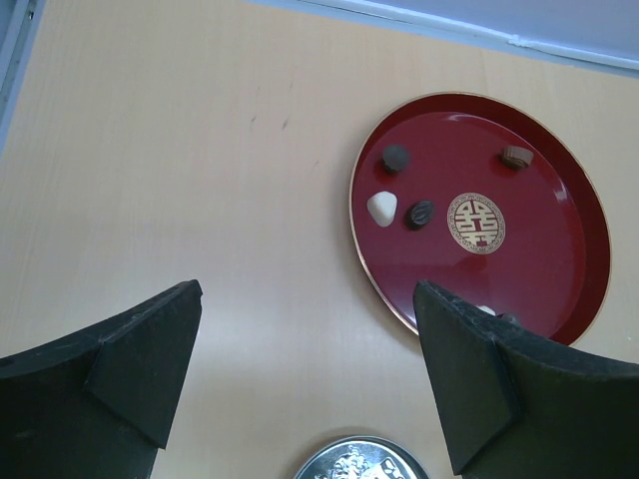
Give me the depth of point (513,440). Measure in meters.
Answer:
Along the camera's viewing axis, point (513,440) is 0.075 m out.
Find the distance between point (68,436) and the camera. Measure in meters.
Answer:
Measured from the camera, point (68,436) is 0.074 m away.
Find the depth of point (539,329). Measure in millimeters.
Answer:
The camera sees point (539,329) at a depth of 400 mm.
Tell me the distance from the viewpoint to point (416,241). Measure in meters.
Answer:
The range from the camera to point (416,241) is 0.400 m.
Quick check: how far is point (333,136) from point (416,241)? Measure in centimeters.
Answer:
Taking depth into account, point (333,136) and point (416,241) are 14.2 cm apart.
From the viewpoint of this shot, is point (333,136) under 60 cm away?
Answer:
Yes
